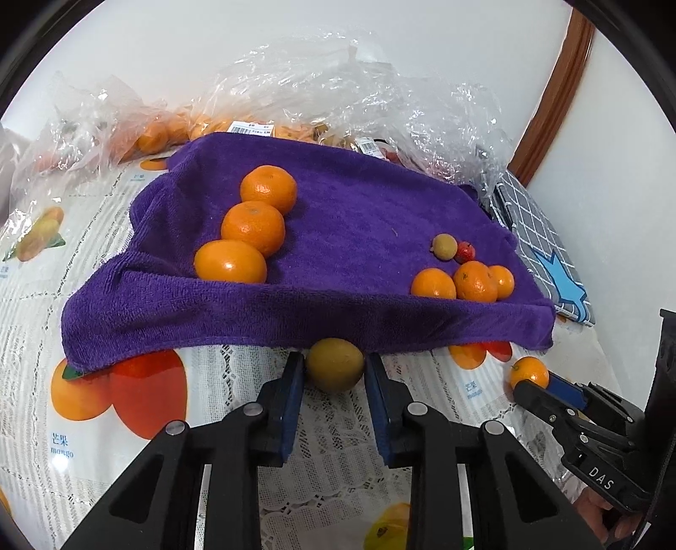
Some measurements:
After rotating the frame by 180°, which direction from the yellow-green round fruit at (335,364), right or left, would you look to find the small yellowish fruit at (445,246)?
Left.

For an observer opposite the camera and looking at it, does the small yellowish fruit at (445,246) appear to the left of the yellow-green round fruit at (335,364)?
Yes.

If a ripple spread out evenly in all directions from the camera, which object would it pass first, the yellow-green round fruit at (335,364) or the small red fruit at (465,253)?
The yellow-green round fruit.

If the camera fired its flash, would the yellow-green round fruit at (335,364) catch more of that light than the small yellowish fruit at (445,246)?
Yes.

